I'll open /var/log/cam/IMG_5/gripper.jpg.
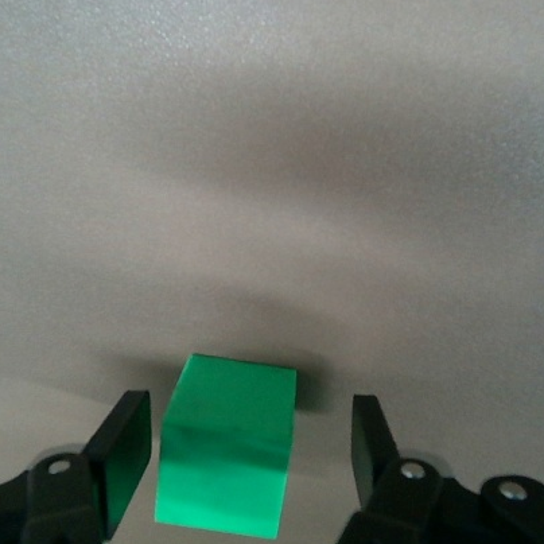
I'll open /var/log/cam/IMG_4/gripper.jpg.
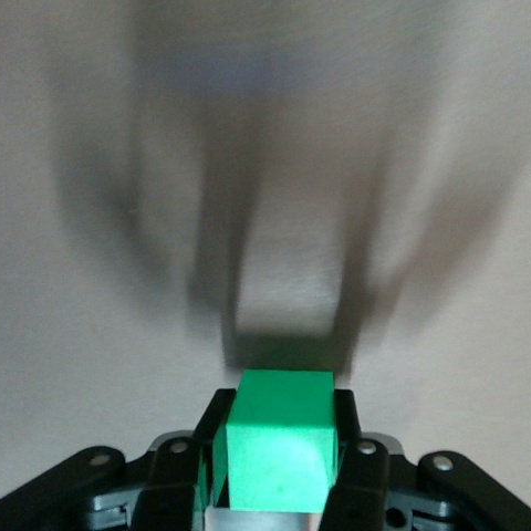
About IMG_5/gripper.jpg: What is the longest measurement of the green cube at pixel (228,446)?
Around 4.5 centimetres long.
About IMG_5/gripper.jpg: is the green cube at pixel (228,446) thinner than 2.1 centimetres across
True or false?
false
